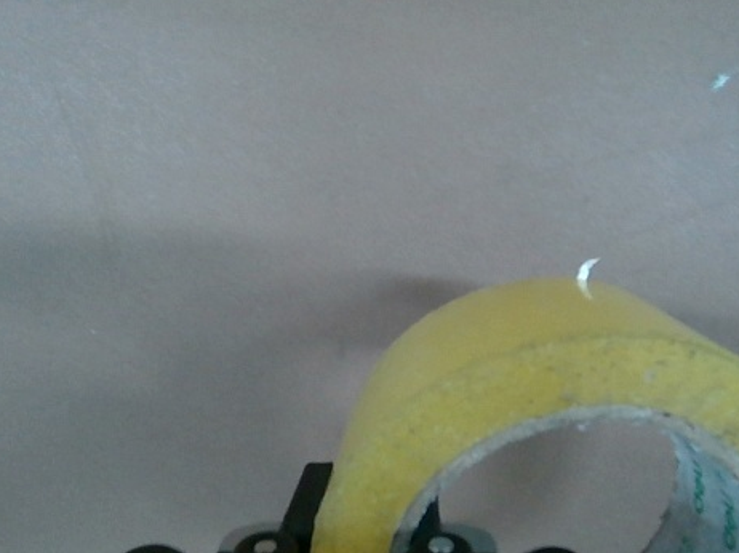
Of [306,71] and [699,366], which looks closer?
[699,366]

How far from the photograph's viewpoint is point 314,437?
238 mm

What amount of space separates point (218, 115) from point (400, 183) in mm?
71

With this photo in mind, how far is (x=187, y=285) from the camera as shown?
0.777ft

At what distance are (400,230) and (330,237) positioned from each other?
0.026 m

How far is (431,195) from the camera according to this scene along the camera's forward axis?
0.227 metres

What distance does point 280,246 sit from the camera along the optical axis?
0.764ft

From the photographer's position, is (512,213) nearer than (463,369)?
No

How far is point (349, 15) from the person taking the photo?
22.3cm

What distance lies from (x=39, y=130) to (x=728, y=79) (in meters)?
0.251

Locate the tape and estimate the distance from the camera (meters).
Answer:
(530,366), 0.110 meters

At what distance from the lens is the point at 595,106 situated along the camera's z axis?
220mm

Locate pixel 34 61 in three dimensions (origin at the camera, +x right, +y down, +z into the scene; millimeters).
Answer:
(-122, -78, 234)

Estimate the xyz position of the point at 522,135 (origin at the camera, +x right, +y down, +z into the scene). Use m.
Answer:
(0.055, -0.051, 0.222)

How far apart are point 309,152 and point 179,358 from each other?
92 mm

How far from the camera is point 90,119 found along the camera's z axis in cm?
23.4

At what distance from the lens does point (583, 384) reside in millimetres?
111

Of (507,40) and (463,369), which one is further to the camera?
(507,40)
